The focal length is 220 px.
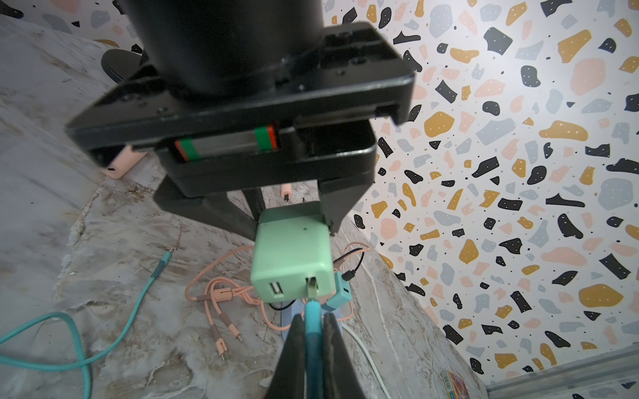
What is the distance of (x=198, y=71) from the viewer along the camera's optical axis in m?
0.059

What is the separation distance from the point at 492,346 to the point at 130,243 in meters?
0.846

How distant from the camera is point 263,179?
3.03 inches

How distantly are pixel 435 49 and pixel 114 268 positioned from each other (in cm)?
70.4

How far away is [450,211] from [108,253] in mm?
679

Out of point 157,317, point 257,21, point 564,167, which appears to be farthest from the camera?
point 564,167

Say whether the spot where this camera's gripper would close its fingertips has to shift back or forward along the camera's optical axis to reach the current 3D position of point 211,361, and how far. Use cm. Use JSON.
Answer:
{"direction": "forward", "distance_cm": 14.6}

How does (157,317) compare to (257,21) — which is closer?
(257,21)

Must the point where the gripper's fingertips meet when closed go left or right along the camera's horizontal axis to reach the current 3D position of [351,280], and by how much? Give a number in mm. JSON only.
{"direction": "right", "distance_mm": 80}

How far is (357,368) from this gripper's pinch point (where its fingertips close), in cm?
34.1

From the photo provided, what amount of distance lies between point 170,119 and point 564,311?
2.730 feet

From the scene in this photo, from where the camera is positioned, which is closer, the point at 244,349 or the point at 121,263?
the point at 121,263

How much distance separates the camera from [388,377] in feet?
1.289

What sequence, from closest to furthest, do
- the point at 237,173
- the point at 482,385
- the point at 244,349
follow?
the point at 237,173, the point at 244,349, the point at 482,385

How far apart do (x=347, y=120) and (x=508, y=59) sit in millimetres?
640

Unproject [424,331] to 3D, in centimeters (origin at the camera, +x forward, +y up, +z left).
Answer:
(56.0, -31.0, -27.4)

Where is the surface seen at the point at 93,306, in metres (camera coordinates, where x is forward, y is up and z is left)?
(0.208, -0.094, 0.206)

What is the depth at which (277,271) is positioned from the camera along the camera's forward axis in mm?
103

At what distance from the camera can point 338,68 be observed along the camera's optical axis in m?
0.067

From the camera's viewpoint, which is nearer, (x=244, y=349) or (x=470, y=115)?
(x=244, y=349)

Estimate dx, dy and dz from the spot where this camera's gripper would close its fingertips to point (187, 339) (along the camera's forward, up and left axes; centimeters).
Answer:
(14.4, -9.1, 13.7)

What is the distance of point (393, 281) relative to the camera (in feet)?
1.999

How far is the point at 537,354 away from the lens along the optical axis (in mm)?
568

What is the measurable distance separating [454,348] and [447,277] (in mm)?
205

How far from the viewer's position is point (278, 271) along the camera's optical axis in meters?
0.103

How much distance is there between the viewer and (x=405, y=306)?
22.66 inches

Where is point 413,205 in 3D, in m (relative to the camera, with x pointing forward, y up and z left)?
(0.628, -0.019, -0.276)
